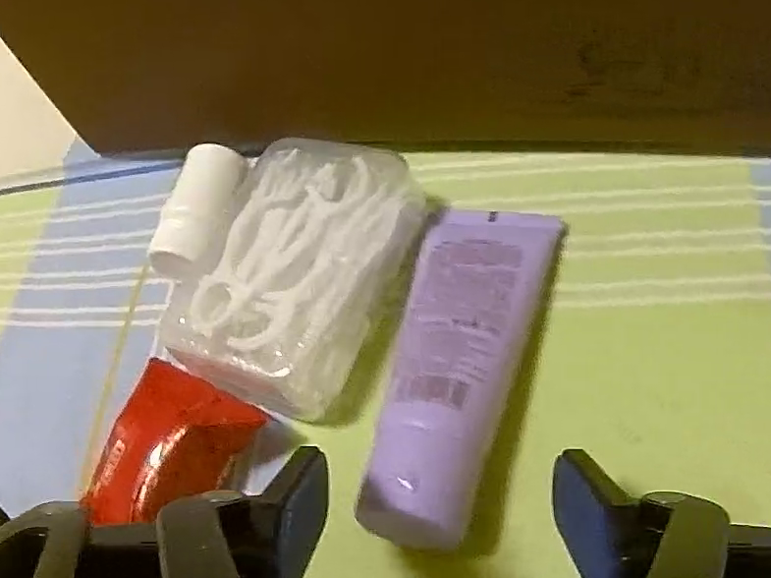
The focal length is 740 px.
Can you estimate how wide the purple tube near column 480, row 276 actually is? Something like 3.3 cm.
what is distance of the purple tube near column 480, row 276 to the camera It's about 21.6 cm away.
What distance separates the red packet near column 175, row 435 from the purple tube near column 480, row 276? 9.9 cm or so.
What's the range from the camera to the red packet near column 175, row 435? Somewhere near 19.4 cm.
